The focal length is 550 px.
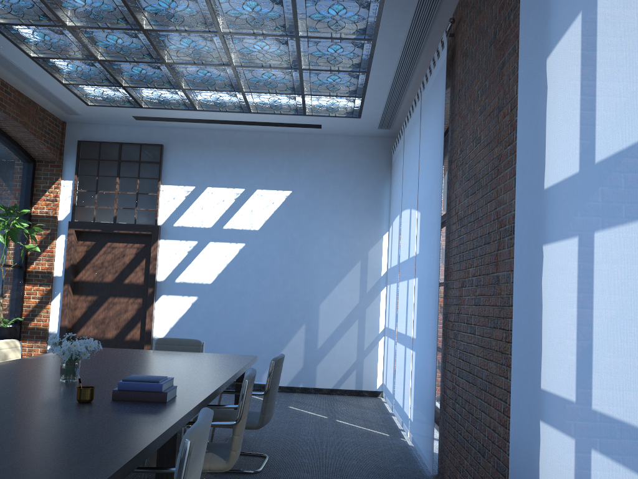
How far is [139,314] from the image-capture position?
8503mm

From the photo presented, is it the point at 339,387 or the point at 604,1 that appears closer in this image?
the point at 604,1

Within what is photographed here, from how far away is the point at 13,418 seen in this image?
2.46m

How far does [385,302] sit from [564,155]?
628cm

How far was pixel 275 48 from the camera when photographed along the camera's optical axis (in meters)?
5.79

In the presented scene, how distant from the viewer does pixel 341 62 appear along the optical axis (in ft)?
19.9

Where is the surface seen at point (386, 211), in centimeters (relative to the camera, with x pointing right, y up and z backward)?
(105, 77, -853)

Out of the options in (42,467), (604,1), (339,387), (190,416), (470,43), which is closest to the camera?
(42,467)

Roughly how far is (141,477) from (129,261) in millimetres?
4947

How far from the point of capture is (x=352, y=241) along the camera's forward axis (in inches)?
335

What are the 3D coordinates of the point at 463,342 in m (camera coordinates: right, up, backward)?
(1.05, -0.59, -4.01)

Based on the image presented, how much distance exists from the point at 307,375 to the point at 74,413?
593cm

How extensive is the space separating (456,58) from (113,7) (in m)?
3.17

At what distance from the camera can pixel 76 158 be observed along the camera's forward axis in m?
8.56

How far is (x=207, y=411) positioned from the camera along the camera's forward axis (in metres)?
2.26

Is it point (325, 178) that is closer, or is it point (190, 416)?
point (190, 416)

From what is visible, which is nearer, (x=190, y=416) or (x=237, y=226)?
(x=190, y=416)

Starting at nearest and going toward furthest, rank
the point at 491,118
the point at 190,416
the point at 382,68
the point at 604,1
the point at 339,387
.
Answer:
the point at 604,1, the point at 190,416, the point at 491,118, the point at 382,68, the point at 339,387

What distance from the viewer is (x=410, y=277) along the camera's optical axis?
6144 mm

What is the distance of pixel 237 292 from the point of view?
27.8 ft

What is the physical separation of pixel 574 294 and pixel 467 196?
2.08 meters

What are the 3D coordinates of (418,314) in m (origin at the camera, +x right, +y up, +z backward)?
(0.99, -0.53, -5.51)

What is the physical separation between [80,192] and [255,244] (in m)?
2.82
